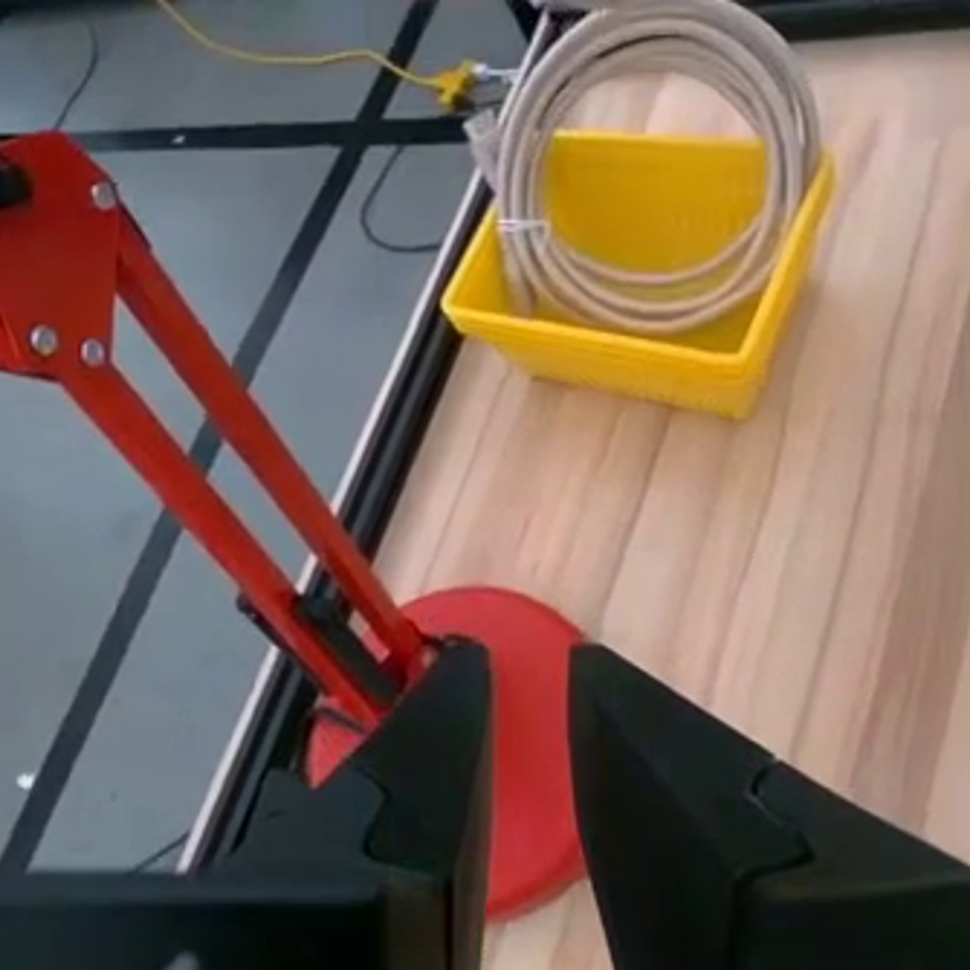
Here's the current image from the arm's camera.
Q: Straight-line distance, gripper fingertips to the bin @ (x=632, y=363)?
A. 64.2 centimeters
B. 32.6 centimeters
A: B
